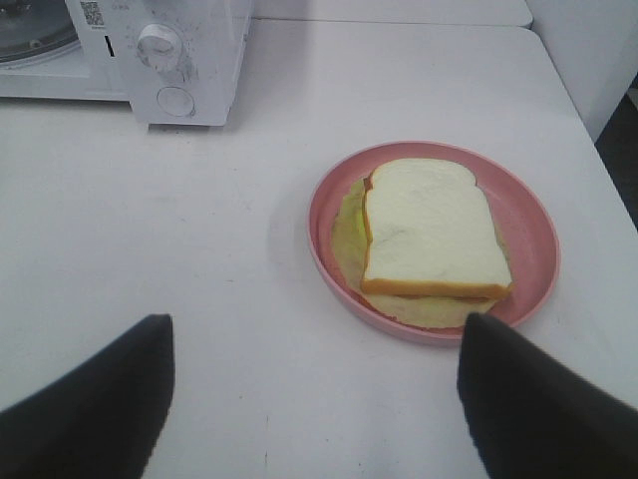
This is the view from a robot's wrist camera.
Operator: Estimate how far the surface at (210,221) lies from the surface at (376,306) in the physical scene. A rough figure will do.
Robot: 7 inches
Operator: Along the optical axis, what's the offset from the surface at (197,456) to the surface at (272,211)? A rough figure will do.
Robot: 5 inches
Operator: Does the gap between the lens and the surface at (376,306) exceed 21 inches?
Robot: no
Operator: does the surface at (608,230) exceed 8 inches in distance from the camera
Robot: yes
Operator: From this vantage point, how far off is the surface at (125,121)? A rough figure will do.
Robot: 21 inches
Operator: what is distance of the surface at (210,221) to the camera
A rough figure will do.
Robot: 18 inches
